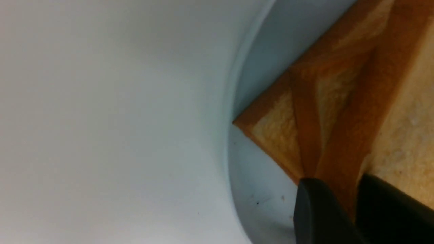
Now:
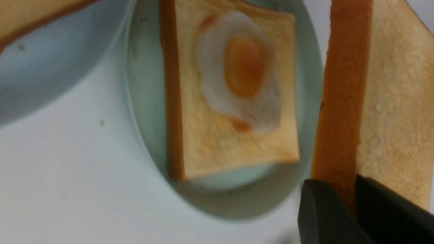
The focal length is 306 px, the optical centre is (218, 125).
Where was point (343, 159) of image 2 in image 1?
moved
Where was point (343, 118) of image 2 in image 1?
moved
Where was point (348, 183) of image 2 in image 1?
on the gripper
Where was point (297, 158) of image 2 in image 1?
out of view
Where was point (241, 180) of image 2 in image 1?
out of view
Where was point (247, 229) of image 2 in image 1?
out of view
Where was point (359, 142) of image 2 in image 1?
moved
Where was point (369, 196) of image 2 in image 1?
on the gripper
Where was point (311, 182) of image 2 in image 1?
on the gripper
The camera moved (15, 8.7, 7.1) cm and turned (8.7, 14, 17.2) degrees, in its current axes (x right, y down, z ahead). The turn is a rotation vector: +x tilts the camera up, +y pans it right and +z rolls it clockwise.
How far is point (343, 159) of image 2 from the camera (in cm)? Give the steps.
In image 1: it moved, so can't triangulate
Depth by eye: about 11.8 cm
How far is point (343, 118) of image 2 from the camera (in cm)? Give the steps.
In image 1: it moved, so can't triangulate
Depth by eye: about 12.2 cm
